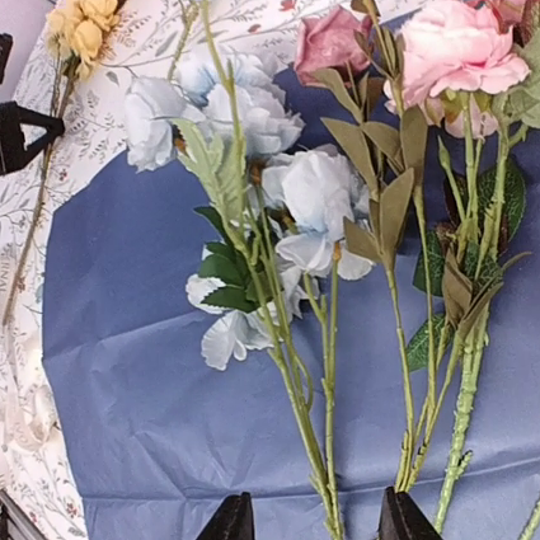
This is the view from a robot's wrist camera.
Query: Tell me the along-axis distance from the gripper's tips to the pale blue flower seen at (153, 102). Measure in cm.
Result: Roughly 17.8 centimetres.
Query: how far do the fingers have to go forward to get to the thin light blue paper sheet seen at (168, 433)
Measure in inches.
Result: Approximately 5.6 inches.
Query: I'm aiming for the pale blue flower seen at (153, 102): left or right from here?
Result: Left, I think.
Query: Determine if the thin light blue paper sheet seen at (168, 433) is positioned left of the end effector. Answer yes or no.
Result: yes
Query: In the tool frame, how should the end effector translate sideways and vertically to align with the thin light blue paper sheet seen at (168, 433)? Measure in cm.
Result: It's 9.5 centimetres left and 11.4 centimetres down in the gripper's frame.
